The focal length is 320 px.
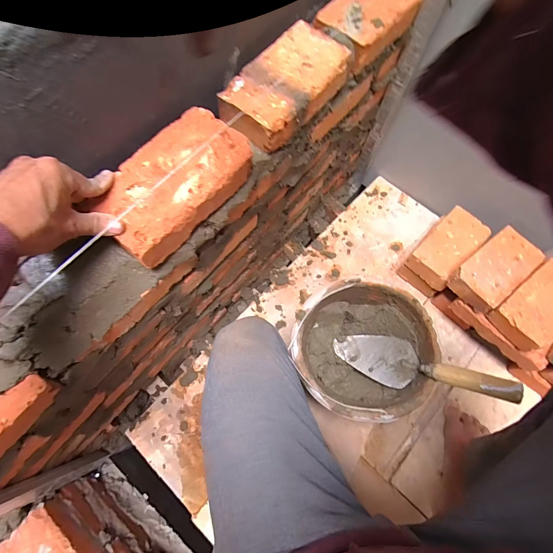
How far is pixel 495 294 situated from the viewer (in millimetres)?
614

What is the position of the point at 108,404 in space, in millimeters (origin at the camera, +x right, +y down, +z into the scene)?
(-300, 230, 565)

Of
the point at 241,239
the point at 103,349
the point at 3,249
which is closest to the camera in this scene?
the point at 3,249

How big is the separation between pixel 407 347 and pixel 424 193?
0.47m

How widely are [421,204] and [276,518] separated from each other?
2.669 ft

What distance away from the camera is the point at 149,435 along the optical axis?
0.65 metres

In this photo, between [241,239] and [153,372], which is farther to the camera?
[153,372]

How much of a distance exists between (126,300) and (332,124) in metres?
0.44

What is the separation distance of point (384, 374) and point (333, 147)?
1.504 feet

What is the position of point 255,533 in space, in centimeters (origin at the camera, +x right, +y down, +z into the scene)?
(-2.3, 28.5, 35.0)

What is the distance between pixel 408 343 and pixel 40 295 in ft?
1.92

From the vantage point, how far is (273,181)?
498 mm

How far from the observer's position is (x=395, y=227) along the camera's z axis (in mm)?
836

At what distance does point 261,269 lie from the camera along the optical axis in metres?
0.79

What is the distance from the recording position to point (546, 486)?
33.9 centimetres

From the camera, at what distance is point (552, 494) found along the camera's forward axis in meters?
0.33

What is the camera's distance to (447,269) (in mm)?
678

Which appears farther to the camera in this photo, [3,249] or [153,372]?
[153,372]

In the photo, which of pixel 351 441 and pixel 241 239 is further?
pixel 351 441

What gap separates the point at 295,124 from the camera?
1.437ft

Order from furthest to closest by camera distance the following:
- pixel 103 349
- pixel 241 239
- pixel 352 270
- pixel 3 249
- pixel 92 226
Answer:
pixel 352 270 > pixel 241 239 > pixel 103 349 > pixel 92 226 > pixel 3 249

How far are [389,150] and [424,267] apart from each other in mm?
365

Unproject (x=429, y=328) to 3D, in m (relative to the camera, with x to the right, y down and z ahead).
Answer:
(0.278, 0.095, 0.574)
